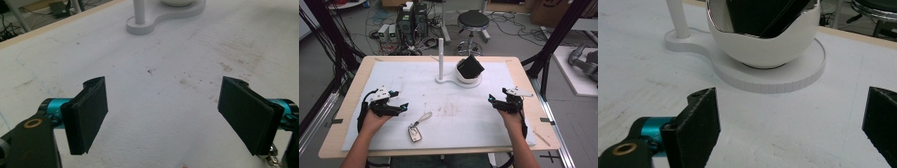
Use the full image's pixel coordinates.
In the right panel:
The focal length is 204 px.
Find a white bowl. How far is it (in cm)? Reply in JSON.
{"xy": [764, 41], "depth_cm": 20.7}
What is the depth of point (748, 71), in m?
0.261
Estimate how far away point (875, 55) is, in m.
0.328
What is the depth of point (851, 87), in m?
0.268
